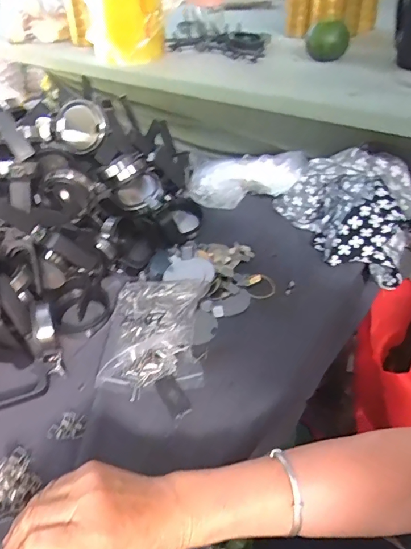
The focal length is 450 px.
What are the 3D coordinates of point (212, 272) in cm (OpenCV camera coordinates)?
(0.9, -0.3, 59.3)

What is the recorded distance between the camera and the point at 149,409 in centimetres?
46.0

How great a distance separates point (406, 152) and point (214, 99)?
301mm

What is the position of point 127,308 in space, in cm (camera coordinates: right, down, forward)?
(-9.6, 4.2, 54.8)

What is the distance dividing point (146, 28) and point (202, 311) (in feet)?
1.816

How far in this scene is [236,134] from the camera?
0.882m

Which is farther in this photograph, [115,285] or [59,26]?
[59,26]

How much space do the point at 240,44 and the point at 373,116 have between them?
1.255 feet

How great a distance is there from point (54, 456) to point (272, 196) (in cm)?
49.9

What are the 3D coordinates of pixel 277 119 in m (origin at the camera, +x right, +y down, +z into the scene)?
(0.111, -0.238, 0.691)

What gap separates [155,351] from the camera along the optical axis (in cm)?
51.2

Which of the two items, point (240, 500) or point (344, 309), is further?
point (344, 309)

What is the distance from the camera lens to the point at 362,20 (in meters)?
1.008

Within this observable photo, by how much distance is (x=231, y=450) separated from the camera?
44.9 cm

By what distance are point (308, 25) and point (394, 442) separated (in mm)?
820

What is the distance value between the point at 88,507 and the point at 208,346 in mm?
256

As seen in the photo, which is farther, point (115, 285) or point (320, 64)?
point (320, 64)

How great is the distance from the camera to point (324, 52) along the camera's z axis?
2.506 ft

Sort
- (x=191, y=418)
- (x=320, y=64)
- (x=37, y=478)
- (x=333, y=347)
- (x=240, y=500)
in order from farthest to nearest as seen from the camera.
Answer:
(x=320, y=64)
(x=333, y=347)
(x=191, y=418)
(x=37, y=478)
(x=240, y=500)

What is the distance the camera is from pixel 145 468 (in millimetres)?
422

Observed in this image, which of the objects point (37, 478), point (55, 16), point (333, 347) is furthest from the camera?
point (55, 16)

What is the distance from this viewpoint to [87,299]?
22.28 inches

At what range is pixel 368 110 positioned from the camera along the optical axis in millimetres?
604
